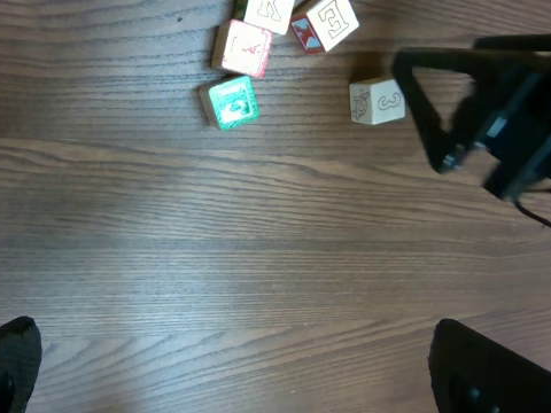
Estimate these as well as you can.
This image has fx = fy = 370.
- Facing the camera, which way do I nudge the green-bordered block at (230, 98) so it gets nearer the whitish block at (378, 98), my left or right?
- left
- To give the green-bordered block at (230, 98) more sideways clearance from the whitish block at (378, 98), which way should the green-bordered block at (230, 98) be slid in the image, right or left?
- left
